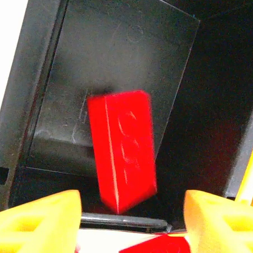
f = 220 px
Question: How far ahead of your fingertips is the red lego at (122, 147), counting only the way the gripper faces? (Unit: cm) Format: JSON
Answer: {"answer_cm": 4.3}

